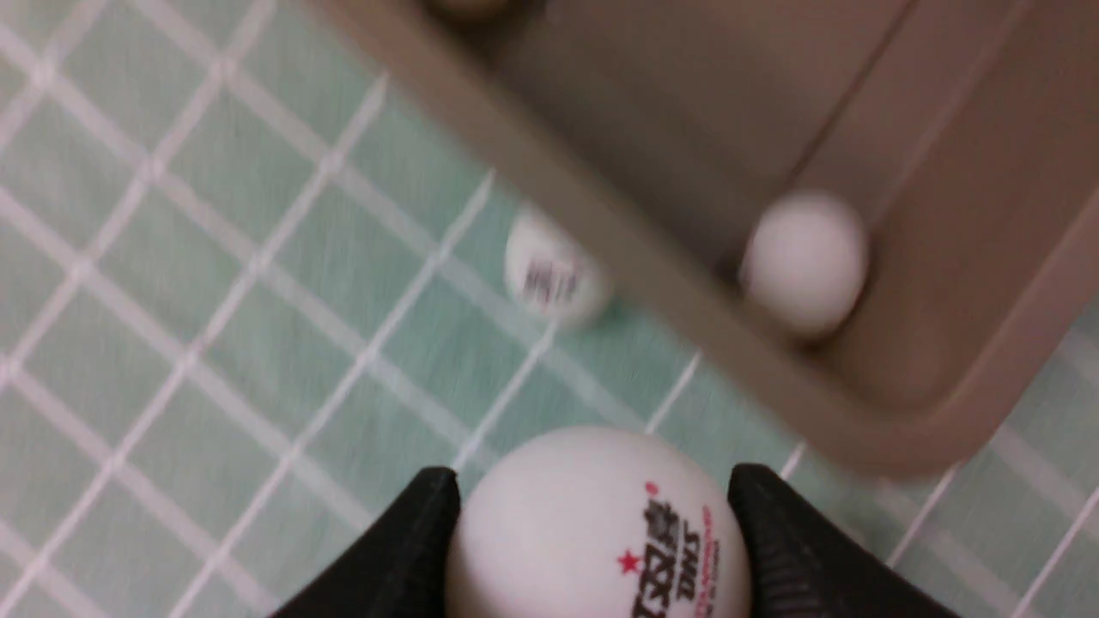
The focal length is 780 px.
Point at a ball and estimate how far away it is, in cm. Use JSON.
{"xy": [597, 537], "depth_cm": 9.4}
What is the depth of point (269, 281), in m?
0.26
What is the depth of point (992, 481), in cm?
26.6
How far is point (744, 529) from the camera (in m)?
0.10
